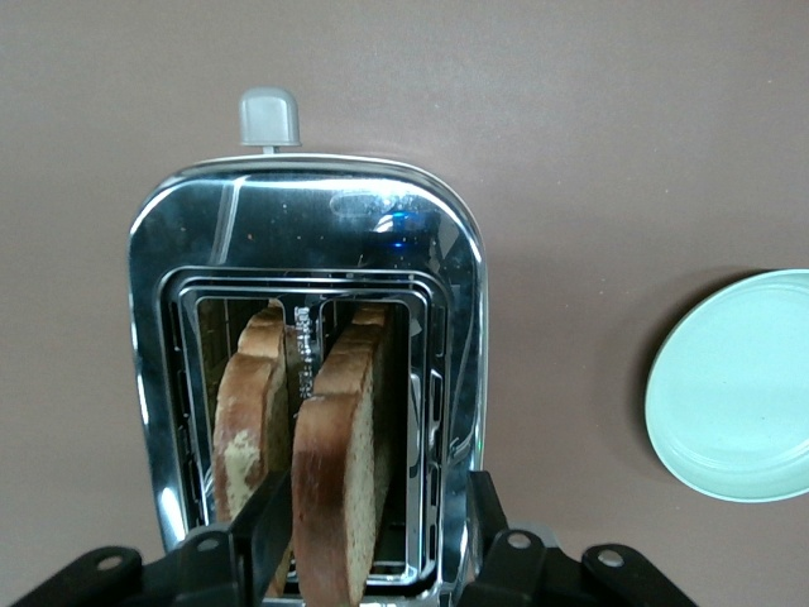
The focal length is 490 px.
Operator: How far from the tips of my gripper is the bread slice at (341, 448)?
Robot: about 20 millimetres
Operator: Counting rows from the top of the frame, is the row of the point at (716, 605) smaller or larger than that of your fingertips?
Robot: larger
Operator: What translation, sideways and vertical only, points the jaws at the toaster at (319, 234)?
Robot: left by 24 millimetres / up by 88 millimetres
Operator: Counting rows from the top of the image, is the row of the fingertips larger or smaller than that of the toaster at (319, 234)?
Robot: larger
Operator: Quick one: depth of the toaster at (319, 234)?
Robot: about 189 millimetres
